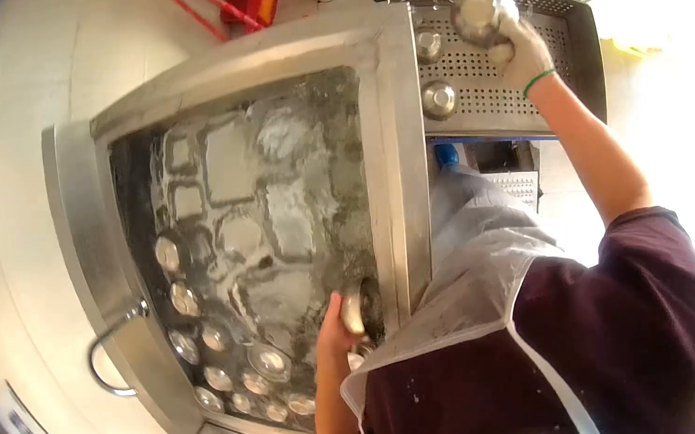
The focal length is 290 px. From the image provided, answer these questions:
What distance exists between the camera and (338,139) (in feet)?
1.344

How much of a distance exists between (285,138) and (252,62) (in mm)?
131

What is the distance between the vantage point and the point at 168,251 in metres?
0.536

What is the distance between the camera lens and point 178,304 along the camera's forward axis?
572 millimetres

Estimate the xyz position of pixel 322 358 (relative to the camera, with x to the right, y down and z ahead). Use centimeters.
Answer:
(-4.7, 23.8, 44.2)

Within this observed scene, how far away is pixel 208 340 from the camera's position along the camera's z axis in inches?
23.74

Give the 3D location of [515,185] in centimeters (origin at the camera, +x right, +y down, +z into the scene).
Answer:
(74.4, -14.1, 111.1)

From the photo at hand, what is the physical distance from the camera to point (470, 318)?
0.219 metres

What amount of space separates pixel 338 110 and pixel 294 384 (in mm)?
599

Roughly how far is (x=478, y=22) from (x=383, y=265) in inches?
15.64

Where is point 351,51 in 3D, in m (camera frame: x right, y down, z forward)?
(0.001, -0.221, 0.337)

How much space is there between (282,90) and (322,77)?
67 millimetres

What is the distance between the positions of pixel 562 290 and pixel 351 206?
32.6 cm

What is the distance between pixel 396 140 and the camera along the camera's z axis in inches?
14.15

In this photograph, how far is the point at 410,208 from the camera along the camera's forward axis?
1.242ft

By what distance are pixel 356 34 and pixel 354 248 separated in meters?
0.318

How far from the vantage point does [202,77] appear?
0.390 metres

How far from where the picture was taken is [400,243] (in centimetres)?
40.1
